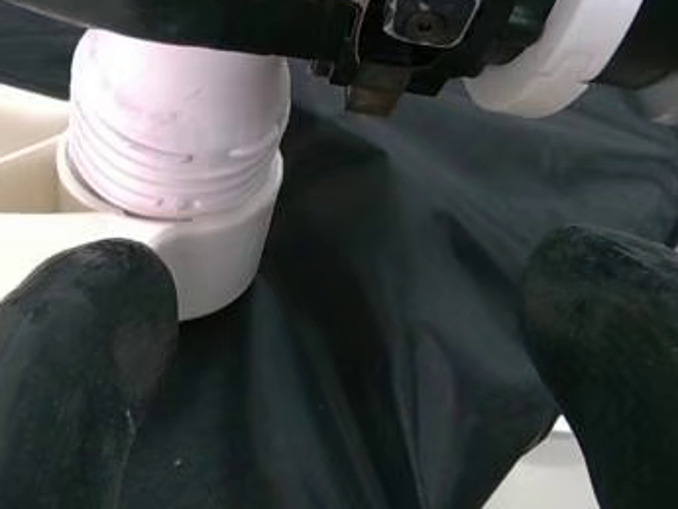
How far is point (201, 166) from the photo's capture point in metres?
0.15

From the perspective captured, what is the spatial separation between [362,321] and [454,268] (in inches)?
1.47

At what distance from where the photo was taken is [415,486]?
0.20m

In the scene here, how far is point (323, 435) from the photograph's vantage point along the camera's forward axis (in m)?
0.20

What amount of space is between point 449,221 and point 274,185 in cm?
9.0

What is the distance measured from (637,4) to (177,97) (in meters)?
0.08

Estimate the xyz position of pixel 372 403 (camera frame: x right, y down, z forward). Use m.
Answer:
(0.009, 0.038, 0.209)

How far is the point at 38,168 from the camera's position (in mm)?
156

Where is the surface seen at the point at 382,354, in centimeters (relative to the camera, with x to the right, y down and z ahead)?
(1.2, 2.7, 21.9)

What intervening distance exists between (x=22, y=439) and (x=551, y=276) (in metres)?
0.06

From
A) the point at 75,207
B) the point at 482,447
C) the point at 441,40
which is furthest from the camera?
the point at 482,447

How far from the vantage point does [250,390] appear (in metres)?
0.20

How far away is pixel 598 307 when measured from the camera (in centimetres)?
8.5

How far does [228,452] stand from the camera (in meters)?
0.19

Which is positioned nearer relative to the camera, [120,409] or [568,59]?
[120,409]

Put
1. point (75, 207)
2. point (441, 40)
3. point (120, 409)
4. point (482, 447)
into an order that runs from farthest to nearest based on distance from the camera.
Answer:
point (482, 447)
point (75, 207)
point (441, 40)
point (120, 409)

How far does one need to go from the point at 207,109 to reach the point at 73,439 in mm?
88

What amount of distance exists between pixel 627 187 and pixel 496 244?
0.232 ft

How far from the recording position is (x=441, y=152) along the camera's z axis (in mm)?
272

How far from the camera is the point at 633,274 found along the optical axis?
3.21 inches

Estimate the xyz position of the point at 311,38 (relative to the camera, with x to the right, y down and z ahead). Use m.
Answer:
(-0.004, -0.031, 0.112)

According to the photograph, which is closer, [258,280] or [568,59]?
[568,59]

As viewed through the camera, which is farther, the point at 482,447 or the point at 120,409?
the point at 482,447
